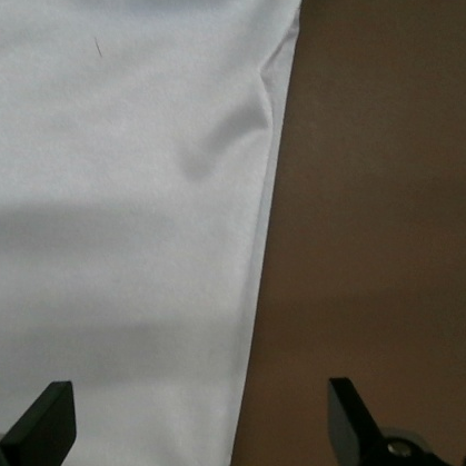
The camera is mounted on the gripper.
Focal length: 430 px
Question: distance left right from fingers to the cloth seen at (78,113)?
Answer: 7.4 centimeters left

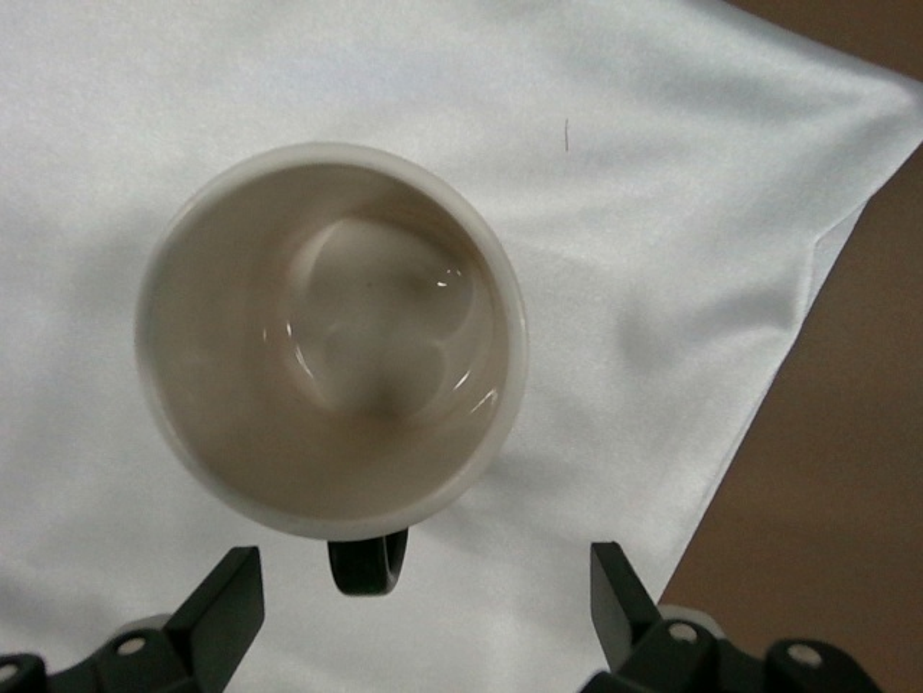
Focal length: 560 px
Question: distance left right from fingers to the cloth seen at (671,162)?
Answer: 8.7 centimeters right

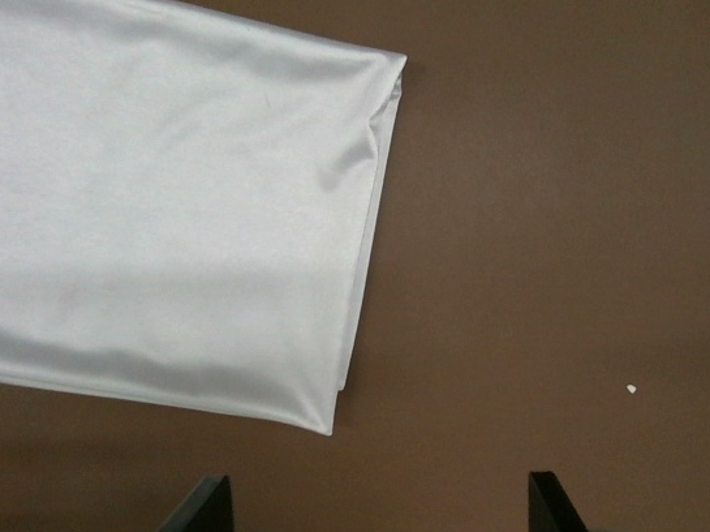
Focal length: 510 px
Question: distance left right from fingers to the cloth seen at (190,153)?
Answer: 18.4 centimeters left

